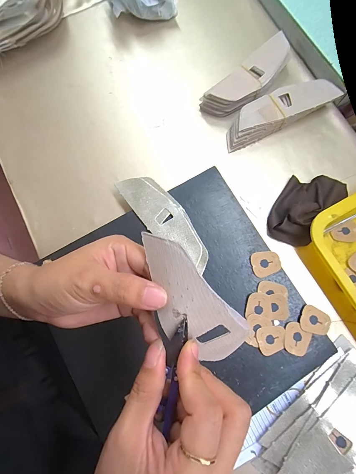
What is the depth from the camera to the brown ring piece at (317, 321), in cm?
33.6
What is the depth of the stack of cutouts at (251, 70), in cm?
42.2
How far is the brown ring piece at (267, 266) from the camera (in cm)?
35.3
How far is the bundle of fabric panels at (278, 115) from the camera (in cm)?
41.1
